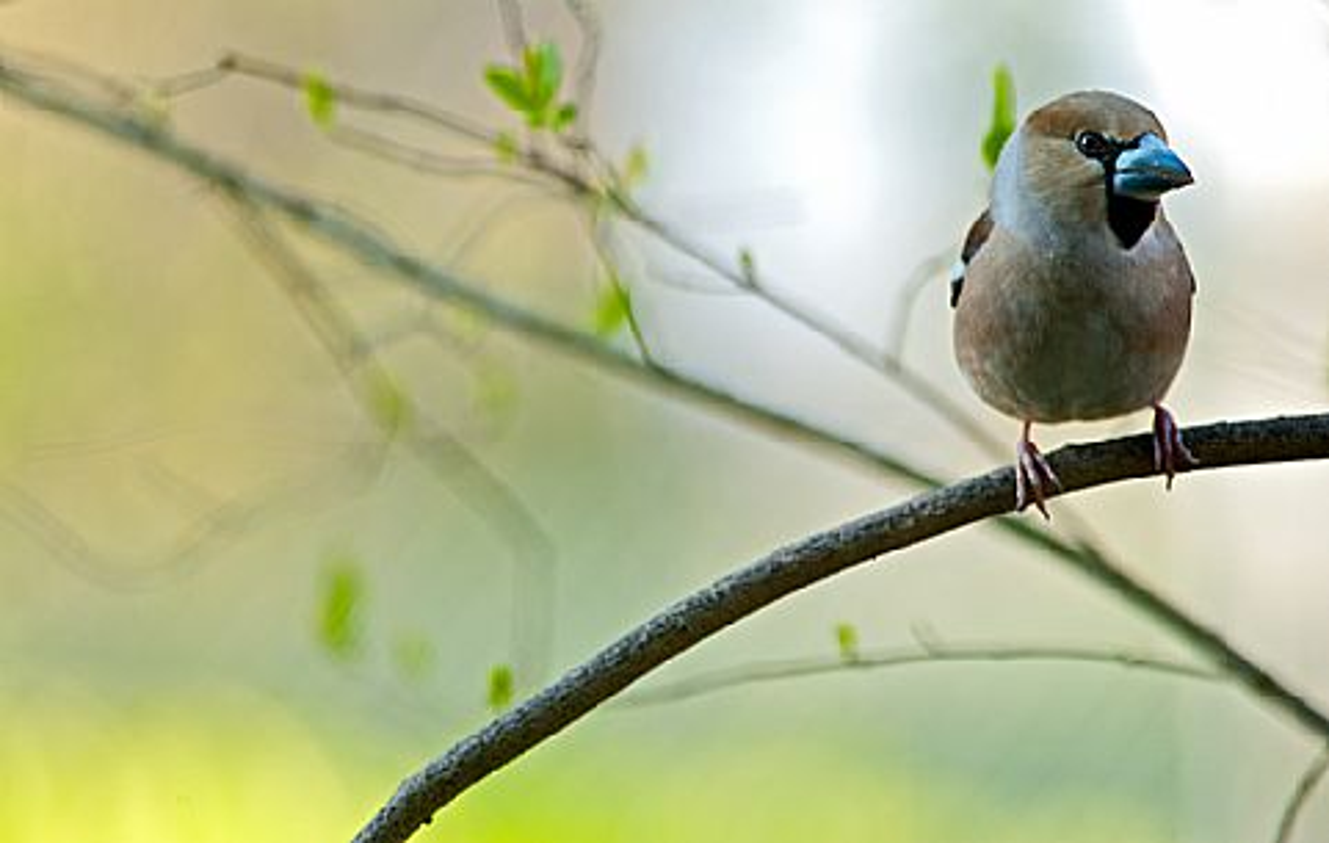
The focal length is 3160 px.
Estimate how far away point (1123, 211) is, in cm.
87.1
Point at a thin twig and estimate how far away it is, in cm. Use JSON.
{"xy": [910, 656], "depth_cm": 101.1}
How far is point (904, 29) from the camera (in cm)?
141.1
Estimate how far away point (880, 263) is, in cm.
141.9
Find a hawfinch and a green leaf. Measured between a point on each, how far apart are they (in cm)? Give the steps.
Hawfinch: pixel (1078, 280), depth ≈ 88.1 cm
Green leaf: pixel (998, 114), depth ≈ 95.9 cm
Gap across the image ≈ 5.6 cm
Depth gap = 95.9 − 88.1 = 7.8 cm
Total distance = √(gap across the image² + depth gap²) = √(5.6² + 7.8²) = 9.6 cm
